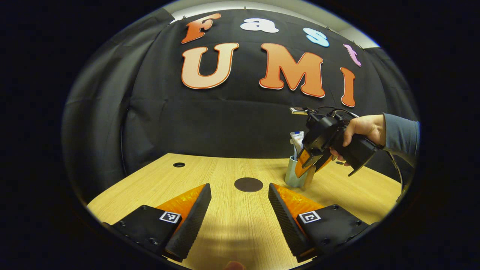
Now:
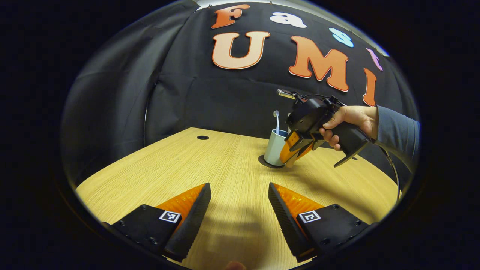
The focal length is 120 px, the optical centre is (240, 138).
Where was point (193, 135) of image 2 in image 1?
[171, 161]
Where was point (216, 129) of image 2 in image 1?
[193, 154]
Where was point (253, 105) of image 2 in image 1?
[226, 126]
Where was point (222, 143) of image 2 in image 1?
[198, 170]
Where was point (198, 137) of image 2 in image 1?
[174, 164]
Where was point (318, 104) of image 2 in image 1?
moved
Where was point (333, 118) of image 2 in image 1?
moved
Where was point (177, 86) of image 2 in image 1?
[149, 111]
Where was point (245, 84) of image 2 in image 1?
[215, 104]
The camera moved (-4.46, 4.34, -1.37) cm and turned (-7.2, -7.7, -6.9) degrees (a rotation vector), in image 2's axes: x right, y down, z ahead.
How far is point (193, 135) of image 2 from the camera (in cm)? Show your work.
Same point in image 1: (171, 161)
Lens distortion: too large to triangulate
Depth ≈ 55.8 cm
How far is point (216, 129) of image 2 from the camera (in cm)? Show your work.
Same point in image 1: (193, 154)
Lens distortion: small
Without the rotation = (193, 154) rotated by (7.2, 7.7, 6.9) degrees = (210, 134)
Shift in x = 210 − 216 = -6 px, too small to triangulate
Depth ≈ 66.7 cm
